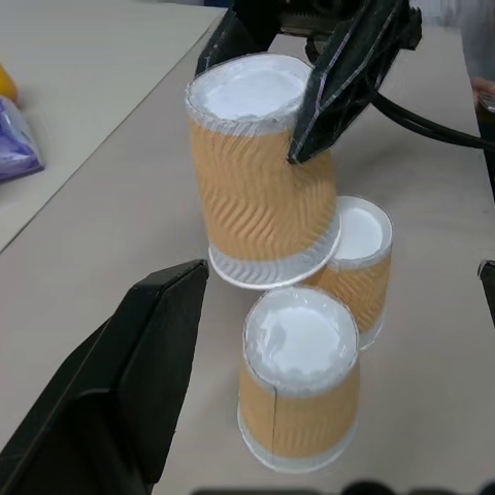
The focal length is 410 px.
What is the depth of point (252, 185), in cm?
15.9
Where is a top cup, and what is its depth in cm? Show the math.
Pixel: (272, 222)
Edges: (245, 57), (284, 285)
Size in the image = sqrt((284 - 245)**2 + (285 - 57)**2) = 231 px
True size ~ 10.2 cm
Distance from the camera = focal length * true size / size in the image = 410 * 10.2 / 231 = 18.1 cm
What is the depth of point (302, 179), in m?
0.164
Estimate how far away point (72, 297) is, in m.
0.284
